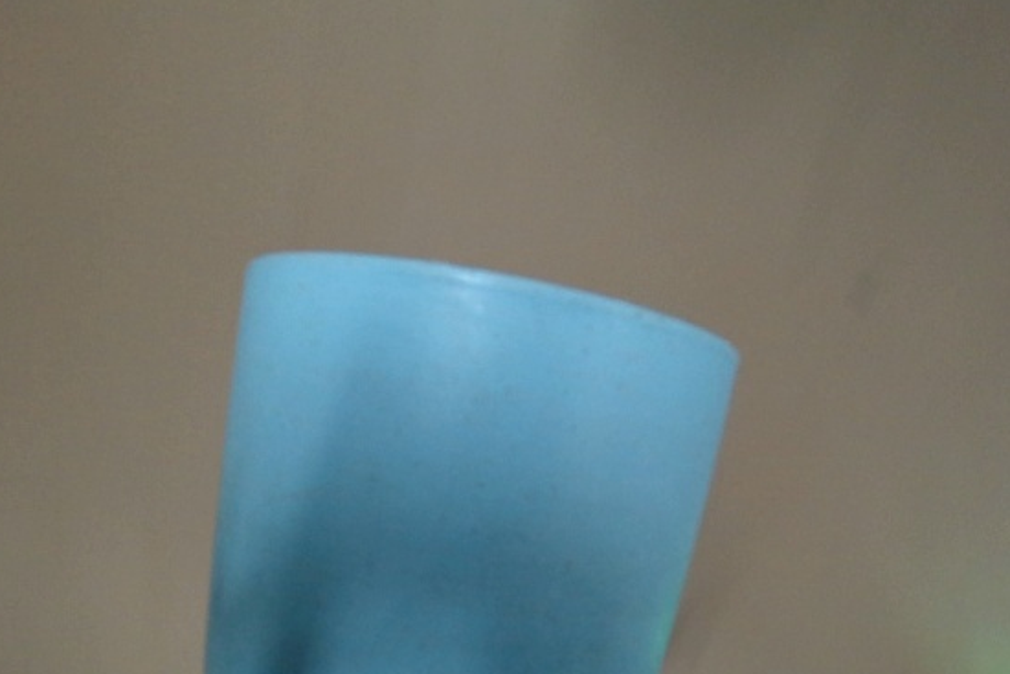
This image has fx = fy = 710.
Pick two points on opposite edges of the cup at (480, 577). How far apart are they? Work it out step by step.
Physical size ≈ 6.7 cm
Edge pixels: (216, 549), (676, 599)
Size in the image = √((676 - 216)² + (599 - 549)²) = 463 px
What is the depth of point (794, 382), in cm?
48.3
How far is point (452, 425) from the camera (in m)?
0.083
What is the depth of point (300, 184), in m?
0.467
